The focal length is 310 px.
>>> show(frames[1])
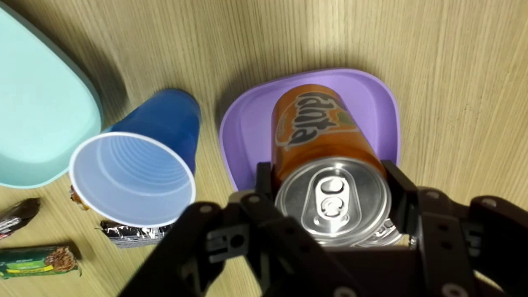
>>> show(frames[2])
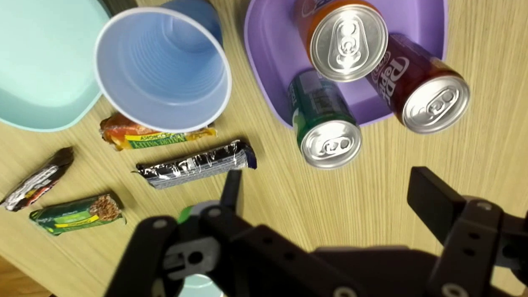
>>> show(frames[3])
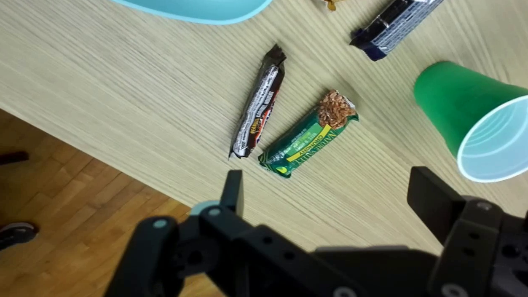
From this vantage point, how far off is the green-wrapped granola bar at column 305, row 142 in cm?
It's roughly 35.7 cm from the lens.

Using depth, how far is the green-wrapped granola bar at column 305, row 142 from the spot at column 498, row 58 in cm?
Close to 23.1 cm.

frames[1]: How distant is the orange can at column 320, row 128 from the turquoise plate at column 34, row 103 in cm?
About 32.2 cm apart.

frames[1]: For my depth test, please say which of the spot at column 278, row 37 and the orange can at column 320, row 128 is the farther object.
The farther one is the spot at column 278, row 37.

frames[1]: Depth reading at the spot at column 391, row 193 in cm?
Looks like 14.5 cm.

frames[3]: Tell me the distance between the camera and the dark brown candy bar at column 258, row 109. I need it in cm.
Roughly 32.5 cm.

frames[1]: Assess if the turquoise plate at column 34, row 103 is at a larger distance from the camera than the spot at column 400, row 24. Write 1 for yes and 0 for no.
1

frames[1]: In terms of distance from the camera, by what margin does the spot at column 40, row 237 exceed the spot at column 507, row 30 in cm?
I'd say 15.4 cm.

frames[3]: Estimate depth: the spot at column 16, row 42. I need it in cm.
29.8 cm.

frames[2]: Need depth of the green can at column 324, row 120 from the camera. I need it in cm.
I'd estimate 25.1 cm.

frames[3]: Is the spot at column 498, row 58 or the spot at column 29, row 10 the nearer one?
Going with the spot at column 29, row 10.

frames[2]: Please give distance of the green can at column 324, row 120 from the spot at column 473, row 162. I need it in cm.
Close to 30.3 cm.

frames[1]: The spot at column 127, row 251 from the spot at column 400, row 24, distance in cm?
roughly 45.4 cm

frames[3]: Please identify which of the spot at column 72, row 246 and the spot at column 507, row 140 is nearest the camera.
The spot at column 507, row 140, by the look of it.

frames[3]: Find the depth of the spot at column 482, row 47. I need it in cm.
That's 33.0 cm.

